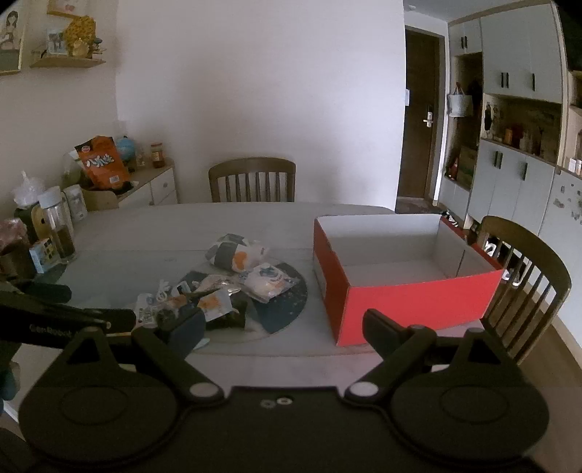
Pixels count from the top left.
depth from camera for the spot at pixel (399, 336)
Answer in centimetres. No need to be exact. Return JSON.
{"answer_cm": 9}

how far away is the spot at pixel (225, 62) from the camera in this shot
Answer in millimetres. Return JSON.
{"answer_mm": 945}

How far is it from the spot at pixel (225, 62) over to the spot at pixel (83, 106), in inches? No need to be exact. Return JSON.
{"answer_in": 25}

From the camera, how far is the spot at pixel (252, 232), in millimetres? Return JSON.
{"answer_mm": 639}

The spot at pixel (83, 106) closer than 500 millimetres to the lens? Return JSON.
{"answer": false}

